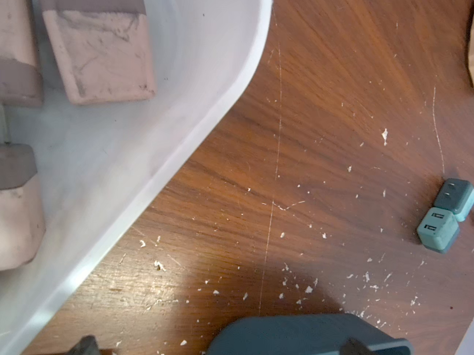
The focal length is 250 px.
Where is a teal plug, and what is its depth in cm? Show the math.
Pixel: (437, 230)
Endpoints: (422, 219), (454, 239)
Size in the image = sqrt((454 - 422)**2 + (239 - 219)**2) = 38 px
True size ~ 4.8 cm
Distance = focal length * true size / size in the image = 250 * 4.8 / 38 = 31.6 cm
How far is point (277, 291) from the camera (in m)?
0.239
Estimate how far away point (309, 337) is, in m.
0.203
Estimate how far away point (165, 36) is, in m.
0.136
